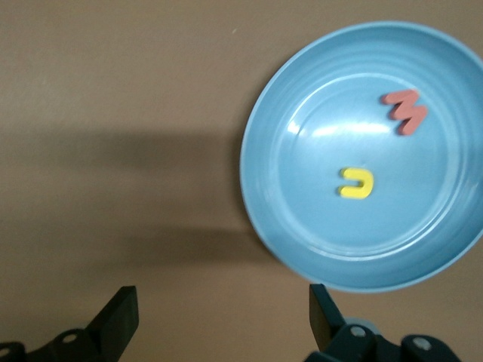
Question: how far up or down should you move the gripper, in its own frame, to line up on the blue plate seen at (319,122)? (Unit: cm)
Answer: 9.8 centimetres up

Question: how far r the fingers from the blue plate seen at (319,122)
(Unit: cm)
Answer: approx. 14.1 centimetres

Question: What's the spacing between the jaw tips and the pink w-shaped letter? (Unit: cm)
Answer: approx. 18.3 centimetres

